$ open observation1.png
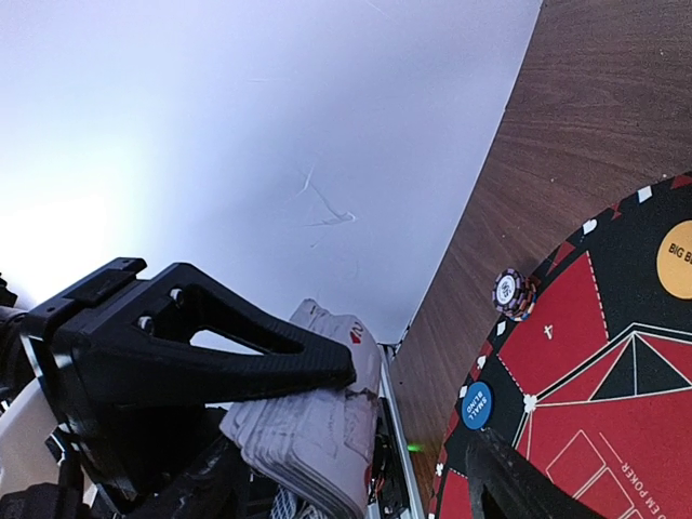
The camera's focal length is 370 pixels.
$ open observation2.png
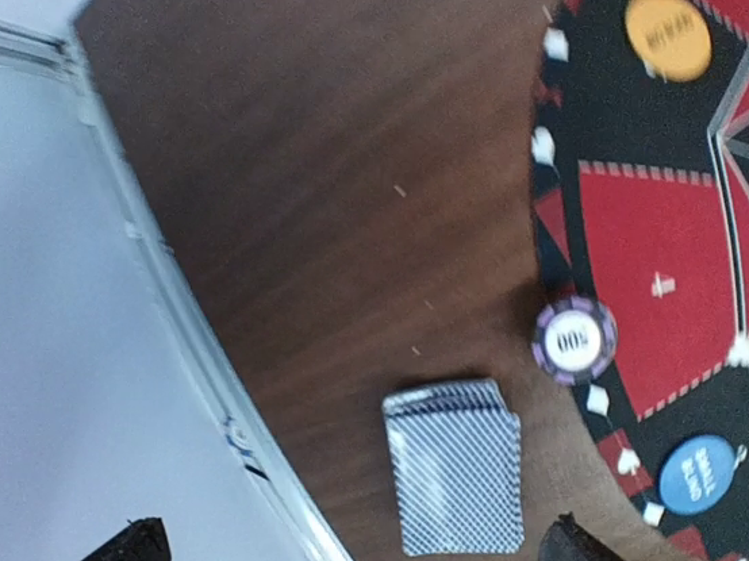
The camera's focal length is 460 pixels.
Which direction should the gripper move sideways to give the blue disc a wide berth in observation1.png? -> left
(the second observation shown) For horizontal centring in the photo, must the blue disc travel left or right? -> left
